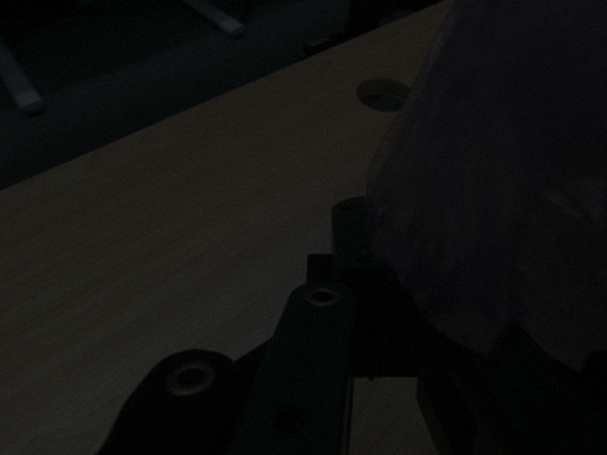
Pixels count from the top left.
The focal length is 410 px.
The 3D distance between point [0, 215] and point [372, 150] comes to 25.1 cm.
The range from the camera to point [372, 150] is 30.9 cm.
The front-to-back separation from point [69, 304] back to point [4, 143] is 105.6 cm.
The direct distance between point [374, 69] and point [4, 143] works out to 132.3 cm.
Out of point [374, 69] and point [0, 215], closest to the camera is point [0, 215].
